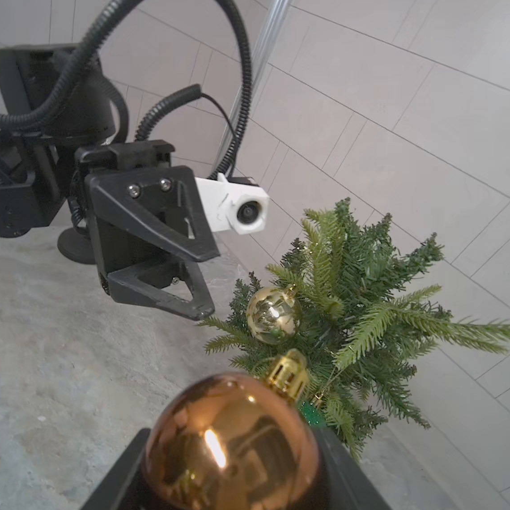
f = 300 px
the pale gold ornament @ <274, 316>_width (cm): 5
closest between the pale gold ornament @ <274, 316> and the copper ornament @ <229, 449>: copper ornament
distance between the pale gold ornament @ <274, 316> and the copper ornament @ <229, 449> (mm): 229
